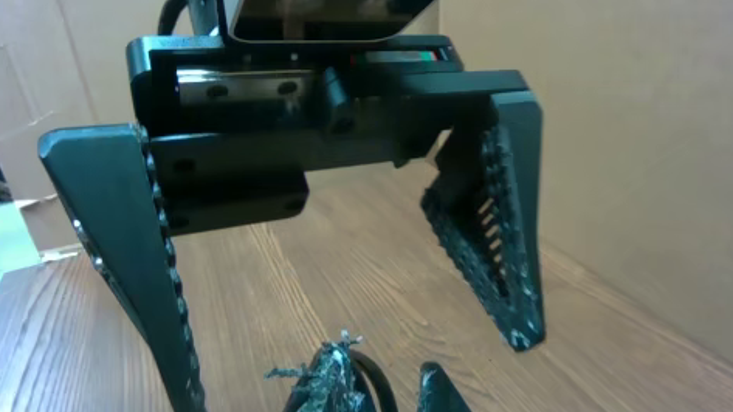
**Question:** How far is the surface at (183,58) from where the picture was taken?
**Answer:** 13.4 centimeters

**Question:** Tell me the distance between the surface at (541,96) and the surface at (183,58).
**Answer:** 66.9 centimeters

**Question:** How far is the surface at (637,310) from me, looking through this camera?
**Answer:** 62.7 centimeters

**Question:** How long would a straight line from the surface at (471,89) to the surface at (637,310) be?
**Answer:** 59.4 centimeters

